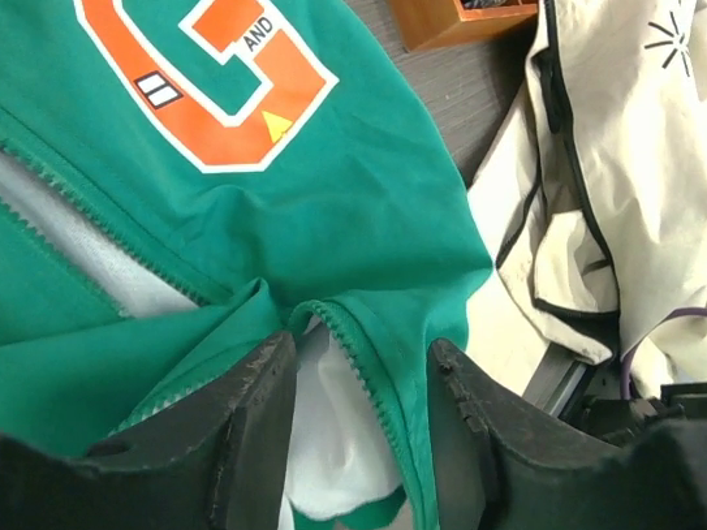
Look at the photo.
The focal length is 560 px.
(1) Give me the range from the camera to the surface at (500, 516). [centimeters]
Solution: about 6.6 cm
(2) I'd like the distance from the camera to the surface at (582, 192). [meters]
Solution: about 0.416 m
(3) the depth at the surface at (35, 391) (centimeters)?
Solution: about 16.3 cm
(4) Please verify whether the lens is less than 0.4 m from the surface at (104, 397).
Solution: yes
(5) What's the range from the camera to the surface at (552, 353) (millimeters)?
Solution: about 443 mm
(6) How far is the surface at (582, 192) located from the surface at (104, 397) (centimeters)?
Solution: about 35.9 cm
